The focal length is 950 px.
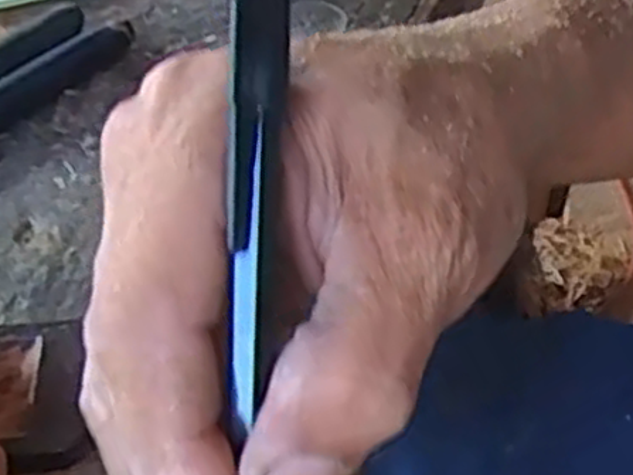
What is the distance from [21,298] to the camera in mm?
299

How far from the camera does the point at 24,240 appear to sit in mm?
321

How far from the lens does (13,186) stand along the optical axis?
0.341m

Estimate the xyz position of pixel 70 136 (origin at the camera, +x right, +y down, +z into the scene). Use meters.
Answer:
(-0.088, -0.036, 0.364)

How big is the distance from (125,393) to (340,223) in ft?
0.153

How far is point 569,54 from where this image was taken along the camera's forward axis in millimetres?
224

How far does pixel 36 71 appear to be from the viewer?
37.6 centimetres

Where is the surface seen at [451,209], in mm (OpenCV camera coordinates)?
(25, -5, 176)

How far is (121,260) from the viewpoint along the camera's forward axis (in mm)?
163

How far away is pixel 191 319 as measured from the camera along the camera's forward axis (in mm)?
161

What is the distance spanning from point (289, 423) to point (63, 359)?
99 mm

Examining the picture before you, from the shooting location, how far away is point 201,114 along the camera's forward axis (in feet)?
0.553

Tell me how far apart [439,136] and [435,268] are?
27 millimetres

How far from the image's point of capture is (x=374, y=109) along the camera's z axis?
0.569ft

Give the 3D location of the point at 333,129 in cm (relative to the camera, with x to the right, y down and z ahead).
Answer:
(0.3, -1.9, 17.2)

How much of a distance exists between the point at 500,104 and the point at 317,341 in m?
0.067
